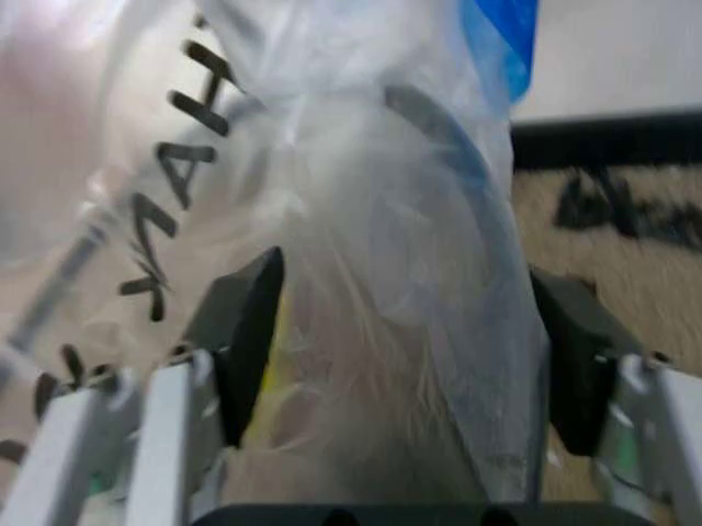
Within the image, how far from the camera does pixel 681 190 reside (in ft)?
1.092

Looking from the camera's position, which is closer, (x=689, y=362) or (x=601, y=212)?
(x=689, y=362)

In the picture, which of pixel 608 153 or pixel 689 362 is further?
pixel 608 153

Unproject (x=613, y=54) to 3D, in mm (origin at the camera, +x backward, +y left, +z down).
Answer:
(-317, -240, -143)

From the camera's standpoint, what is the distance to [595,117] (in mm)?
360

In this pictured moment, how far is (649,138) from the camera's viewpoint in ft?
1.147

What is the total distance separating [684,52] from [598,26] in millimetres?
69

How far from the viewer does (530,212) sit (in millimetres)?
389

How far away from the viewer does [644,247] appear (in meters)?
0.326

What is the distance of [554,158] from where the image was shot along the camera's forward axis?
399 mm

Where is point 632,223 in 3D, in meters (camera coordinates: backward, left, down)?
(-0.340, -0.275, -0.031)

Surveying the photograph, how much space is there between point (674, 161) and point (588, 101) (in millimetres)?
93

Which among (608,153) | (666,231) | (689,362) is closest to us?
(689,362)

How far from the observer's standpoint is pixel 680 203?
0.328m

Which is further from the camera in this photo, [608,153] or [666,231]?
[608,153]

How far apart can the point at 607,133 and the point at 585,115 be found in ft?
0.090

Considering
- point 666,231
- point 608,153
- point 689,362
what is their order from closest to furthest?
point 689,362, point 666,231, point 608,153

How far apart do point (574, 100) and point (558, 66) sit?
0.036 m

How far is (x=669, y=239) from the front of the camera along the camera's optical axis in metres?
0.320

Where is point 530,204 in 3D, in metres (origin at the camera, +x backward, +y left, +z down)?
(-0.392, -0.202, -0.051)

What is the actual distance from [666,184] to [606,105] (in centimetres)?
8.0

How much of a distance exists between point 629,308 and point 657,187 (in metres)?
0.105

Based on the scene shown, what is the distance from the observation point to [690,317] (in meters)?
0.290
